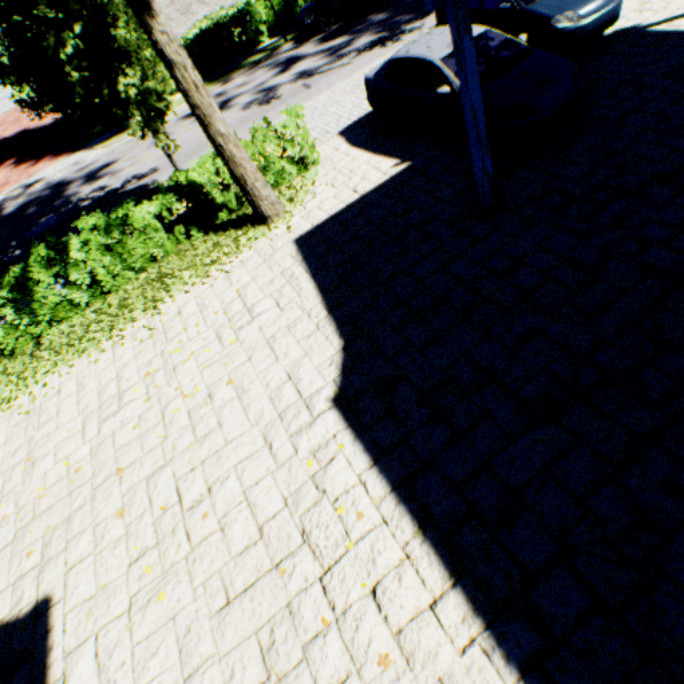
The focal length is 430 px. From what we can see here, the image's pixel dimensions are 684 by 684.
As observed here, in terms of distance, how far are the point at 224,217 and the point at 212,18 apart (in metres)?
20.5

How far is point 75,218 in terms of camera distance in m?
14.3

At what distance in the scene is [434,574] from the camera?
155 inches

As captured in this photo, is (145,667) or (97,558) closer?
(145,667)

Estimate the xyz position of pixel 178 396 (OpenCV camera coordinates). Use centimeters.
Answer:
(-249, 81, 670)

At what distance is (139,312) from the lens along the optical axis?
8777 millimetres

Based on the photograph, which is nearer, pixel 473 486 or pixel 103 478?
pixel 473 486

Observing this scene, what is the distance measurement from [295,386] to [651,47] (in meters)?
9.80

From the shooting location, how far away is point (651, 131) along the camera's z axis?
257 inches

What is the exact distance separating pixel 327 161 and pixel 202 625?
364 inches

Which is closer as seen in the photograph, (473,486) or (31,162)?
(473,486)

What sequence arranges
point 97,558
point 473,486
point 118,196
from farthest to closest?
point 118,196, point 97,558, point 473,486

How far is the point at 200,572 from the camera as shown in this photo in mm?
4793

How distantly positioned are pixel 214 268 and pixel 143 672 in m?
6.49

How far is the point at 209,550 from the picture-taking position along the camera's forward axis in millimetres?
4904

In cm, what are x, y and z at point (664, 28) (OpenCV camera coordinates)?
(681, -661, 839)

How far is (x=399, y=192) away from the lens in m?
8.11

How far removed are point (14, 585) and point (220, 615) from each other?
309 cm

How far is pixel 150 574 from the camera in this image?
500cm

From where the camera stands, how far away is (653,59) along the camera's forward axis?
25.6 feet

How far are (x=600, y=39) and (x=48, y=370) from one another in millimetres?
13726

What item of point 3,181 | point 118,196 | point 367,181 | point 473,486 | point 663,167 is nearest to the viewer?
point 473,486

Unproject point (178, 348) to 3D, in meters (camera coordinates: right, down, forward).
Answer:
(-2.80, 0.09, 7.48)
